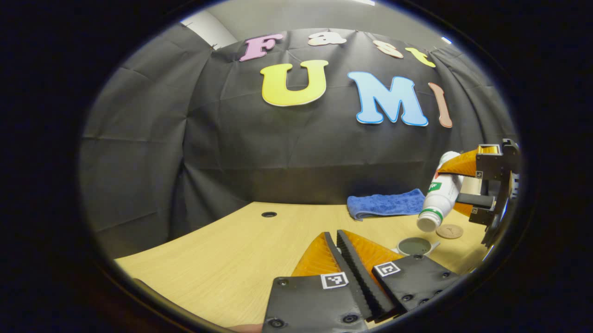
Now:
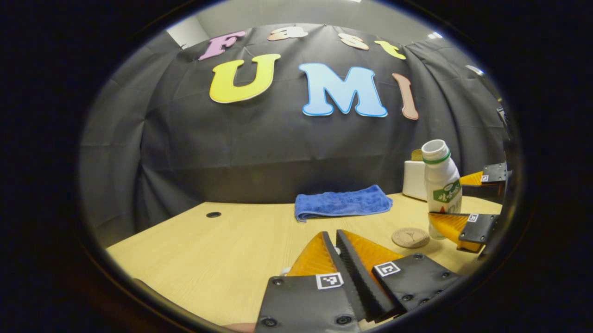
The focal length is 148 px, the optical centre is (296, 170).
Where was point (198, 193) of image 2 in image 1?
[245, 193]
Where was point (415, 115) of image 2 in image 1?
[450, 124]
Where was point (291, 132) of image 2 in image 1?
[346, 137]
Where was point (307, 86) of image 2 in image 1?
[358, 94]
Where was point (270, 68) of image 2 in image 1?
[321, 75]
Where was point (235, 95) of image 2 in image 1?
[291, 99]
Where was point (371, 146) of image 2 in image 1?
[414, 153]
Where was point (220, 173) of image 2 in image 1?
[274, 173]
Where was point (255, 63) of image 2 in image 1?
[305, 68]
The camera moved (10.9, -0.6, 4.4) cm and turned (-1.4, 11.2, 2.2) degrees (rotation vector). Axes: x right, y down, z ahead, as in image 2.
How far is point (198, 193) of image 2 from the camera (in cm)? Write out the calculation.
Same point in image 1: (245, 193)
Lens distortion: too large to triangulate
Estimated depth ≈ 61.1 cm
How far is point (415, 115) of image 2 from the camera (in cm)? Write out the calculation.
Same point in image 1: (450, 124)
Lens distortion: too large to triangulate
Estimated depth ≈ 51.8 cm
